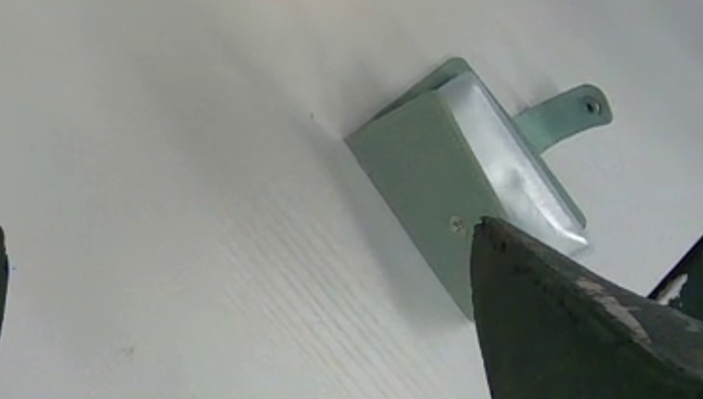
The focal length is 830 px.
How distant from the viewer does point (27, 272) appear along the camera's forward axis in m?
0.338

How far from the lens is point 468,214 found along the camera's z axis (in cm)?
38.2

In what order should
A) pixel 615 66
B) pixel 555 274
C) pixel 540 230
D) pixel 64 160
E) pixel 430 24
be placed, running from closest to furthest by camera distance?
pixel 555 274 → pixel 64 160 → pixel 540 230 → pixel 430 24 → pixel 615 66

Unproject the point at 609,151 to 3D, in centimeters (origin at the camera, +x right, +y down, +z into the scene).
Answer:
(12.9, -2.5, 44.0)

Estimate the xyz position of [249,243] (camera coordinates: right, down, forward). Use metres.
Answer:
(-0.047, 0.019, 0.371)

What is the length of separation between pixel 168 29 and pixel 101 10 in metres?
0.032

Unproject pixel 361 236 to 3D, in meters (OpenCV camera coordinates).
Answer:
(0.003, 0.016, 0.389)

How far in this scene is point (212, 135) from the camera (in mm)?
373

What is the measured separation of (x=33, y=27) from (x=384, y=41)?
0.167 m

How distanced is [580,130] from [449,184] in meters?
0.077

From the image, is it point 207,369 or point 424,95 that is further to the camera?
point 424,95

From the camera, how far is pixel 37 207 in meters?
0.343

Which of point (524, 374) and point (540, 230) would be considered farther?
point (540, 230)

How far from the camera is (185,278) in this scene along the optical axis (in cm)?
36.0

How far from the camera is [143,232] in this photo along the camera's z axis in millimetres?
356

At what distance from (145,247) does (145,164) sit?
1.44 inches

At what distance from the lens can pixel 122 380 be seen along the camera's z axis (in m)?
0.345

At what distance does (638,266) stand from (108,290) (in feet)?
0.845

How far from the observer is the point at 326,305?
37.8 centimetres

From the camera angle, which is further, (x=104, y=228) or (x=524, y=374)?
(x=104, y=228)

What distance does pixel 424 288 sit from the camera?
0.395 metres

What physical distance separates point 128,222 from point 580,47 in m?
0.250

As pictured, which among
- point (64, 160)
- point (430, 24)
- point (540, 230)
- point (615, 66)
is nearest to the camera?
point (64, 160)
